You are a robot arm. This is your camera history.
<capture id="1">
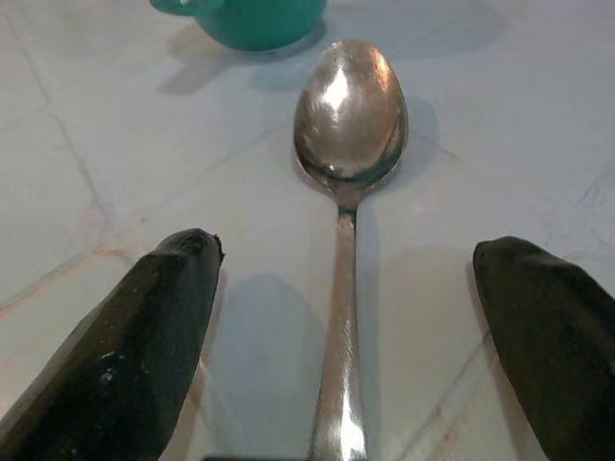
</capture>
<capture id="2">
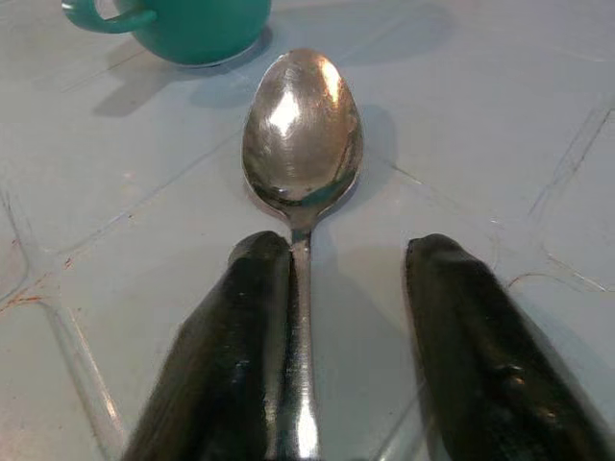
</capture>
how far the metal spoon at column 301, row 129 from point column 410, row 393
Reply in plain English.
Close to 8.3 cm.

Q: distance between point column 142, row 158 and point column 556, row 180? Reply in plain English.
About 14.1 cm, straight-line.

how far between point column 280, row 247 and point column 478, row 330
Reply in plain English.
It's about 5.1 cm.

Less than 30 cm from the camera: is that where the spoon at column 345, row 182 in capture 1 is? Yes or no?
yes

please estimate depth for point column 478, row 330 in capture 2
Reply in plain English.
That's 6.9 cm.

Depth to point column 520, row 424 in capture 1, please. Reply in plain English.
Somewhere near 8.0 cm.

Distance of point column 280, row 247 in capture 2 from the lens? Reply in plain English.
I'd estimate 10.0 cm.

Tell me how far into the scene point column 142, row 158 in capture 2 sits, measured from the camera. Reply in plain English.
Roughly 14.3 cm.

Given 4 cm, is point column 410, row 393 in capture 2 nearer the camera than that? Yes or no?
no

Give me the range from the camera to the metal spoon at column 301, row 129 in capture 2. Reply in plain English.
The depth is 12.5 cm.

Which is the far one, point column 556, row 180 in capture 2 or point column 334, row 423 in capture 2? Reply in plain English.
Point column 556, row 180 in capture 2 is the farther one.

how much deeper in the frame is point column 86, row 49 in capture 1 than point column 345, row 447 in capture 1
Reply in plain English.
About 14.8 cm further away.

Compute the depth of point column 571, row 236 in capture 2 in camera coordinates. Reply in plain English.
Maybe 10.5 cm.

